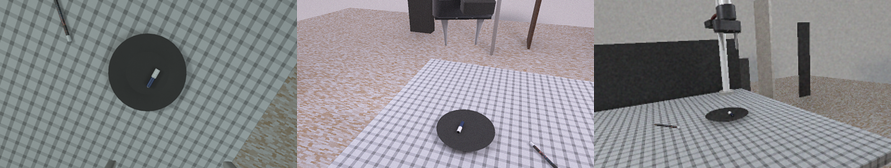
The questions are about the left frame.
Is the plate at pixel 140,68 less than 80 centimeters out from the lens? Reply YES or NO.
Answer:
YES
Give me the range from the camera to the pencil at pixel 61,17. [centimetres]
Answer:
About 31.7 centimeters
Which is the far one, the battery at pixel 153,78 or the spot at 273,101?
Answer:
The spot at 273,101
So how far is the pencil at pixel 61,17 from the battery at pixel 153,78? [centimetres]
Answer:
About 22.6 centimeters
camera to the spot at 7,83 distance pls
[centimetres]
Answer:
About 35.2 centimeters
